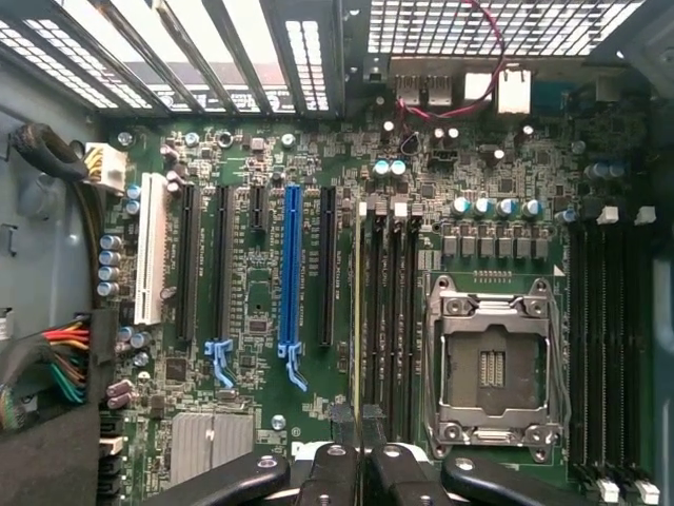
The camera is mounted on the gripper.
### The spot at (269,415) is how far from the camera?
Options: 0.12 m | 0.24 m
0.24 m

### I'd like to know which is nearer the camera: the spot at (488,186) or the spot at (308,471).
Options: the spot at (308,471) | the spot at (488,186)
the spot at (308,471)

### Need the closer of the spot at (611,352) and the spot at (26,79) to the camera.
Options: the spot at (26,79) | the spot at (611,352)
the spot at (26,79)

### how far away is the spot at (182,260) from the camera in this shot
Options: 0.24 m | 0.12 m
0.24 m

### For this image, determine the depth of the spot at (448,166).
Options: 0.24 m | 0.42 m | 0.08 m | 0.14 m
0.24 m

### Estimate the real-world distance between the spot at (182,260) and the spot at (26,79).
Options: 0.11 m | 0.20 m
0.11 m

